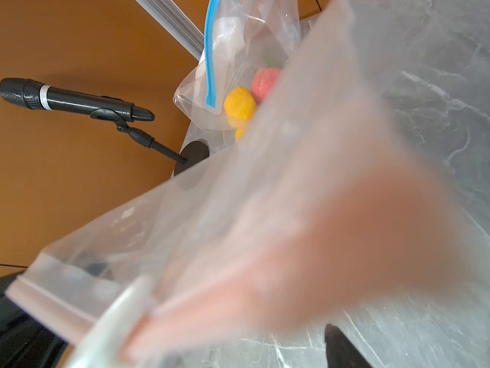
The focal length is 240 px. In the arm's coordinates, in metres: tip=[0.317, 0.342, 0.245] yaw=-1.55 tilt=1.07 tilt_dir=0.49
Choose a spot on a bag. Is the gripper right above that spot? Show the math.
Bag: at (252, 31)
Going straight down, the gripper lands at: (385, 330)
Error right in the image ≈ -0.050 m
Error up in the image ≈ 0.317 m
Image right, in the arm's axes = (cos(yaw), sin(yaw)) = (cos(-1.55), sin(-1.55)) = (0.021, -1.000)
Image up, in the arm's axes = (-sin(yaw), cos(yaw)) = (1.000, 0.021)
Move = error right · image right + error up · image up = -0.050 · (0.021, -1.000) + 0.317 · (1.000, 0.021) = (0.316, 0.057) m
Target = tip + move = (0.317, 0.342) + (0.316, 0.057) = (0.633, 0.399) m
Distance to move = √(0.316² + 0.057²) = 0.321 m
Lined up (within 0.02 m)? 0.321 ≥ 0.02, so no
